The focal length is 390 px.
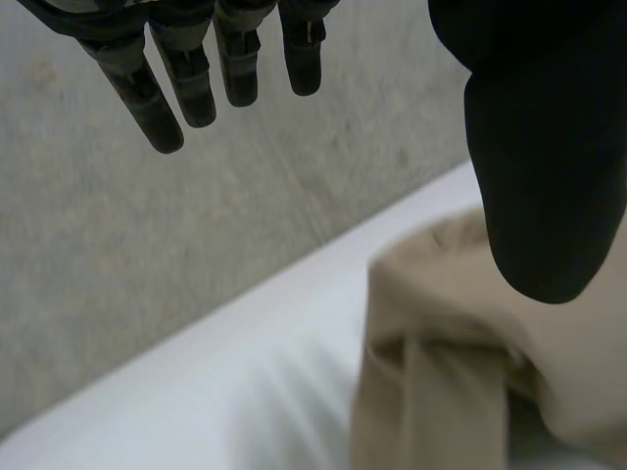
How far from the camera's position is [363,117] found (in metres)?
0.678

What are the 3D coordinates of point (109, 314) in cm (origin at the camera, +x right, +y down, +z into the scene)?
(-30.4, 11.4, 56.6)

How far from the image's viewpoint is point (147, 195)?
1.864ft

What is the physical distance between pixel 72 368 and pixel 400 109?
2.233 ft

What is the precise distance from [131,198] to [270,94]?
0.883 ft

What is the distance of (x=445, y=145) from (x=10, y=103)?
0.696 meters

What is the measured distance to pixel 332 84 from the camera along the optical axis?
2.143ft

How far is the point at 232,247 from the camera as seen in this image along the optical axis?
61.9 centimetres

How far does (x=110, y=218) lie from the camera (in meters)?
0.554

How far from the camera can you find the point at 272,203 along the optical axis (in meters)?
0.636

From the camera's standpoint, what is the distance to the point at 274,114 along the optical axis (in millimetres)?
623

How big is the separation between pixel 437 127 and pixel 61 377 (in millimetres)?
752

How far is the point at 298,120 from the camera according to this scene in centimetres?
63.8

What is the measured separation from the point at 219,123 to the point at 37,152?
24.9cm

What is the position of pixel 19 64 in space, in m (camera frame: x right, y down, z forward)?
(-0.387, -0.229, 0.500)

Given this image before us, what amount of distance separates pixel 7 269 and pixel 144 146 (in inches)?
9.76

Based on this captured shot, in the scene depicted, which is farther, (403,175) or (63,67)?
(403,175)

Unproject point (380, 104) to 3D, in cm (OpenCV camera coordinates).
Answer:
(11.8, -24.0, 68.7)

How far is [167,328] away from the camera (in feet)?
1.964
